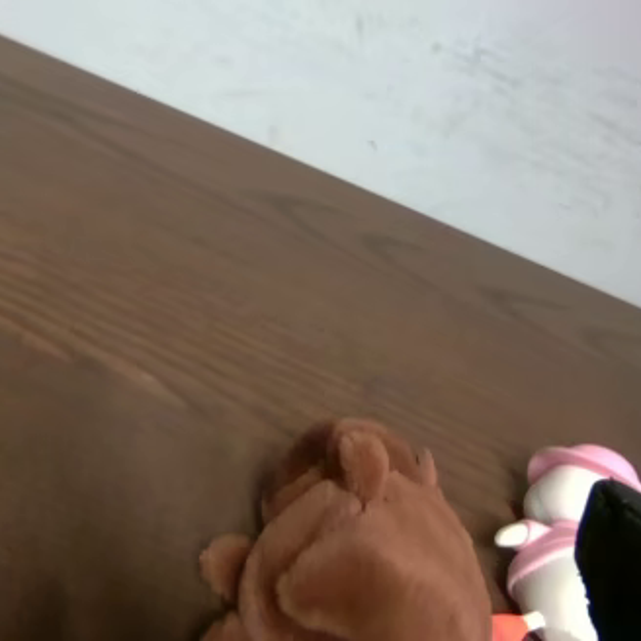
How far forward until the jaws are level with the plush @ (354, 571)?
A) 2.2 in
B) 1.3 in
A)

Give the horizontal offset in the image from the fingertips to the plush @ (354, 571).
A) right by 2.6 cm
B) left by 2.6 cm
A)

